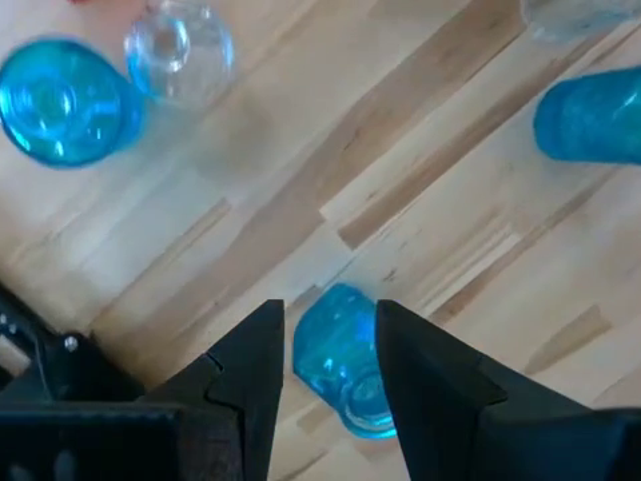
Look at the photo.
Would the blue vase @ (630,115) get closer to the centre if the camera's view shifted right? Answer: yes
For someone standing in front of the camera and facing it, is the blue vase to their left or right? Answer: left
